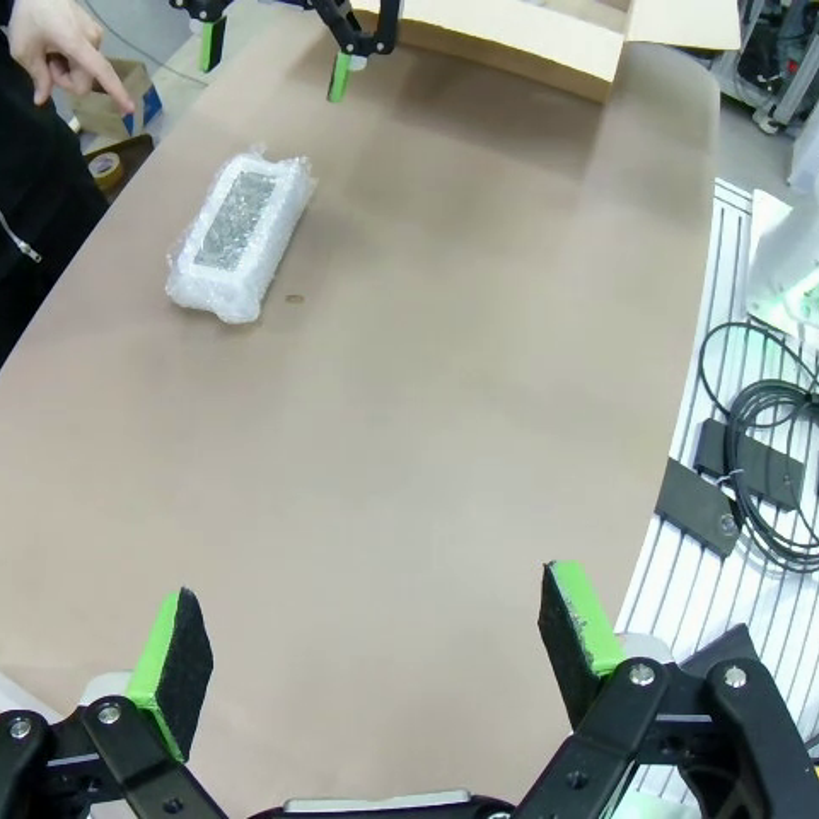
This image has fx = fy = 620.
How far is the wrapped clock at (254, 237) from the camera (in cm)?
56.2
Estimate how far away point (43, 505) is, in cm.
49.4
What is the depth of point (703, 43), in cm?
47.5
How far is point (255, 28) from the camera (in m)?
2.063
